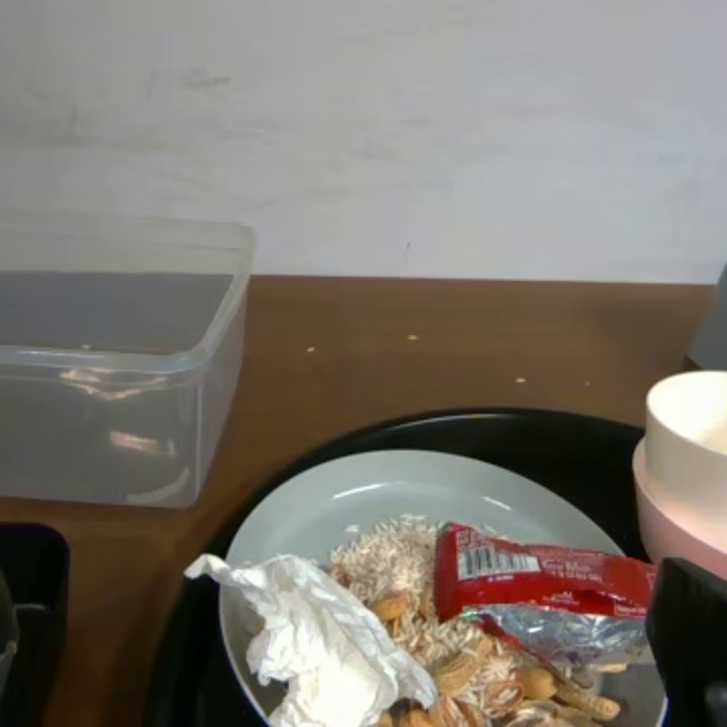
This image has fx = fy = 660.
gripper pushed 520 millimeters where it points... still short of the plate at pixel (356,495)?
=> No.
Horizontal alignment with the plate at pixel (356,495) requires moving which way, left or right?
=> Looks like right.
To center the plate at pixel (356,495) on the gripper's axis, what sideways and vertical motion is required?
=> Shift 10 millimeters right and 142 millimeters down.
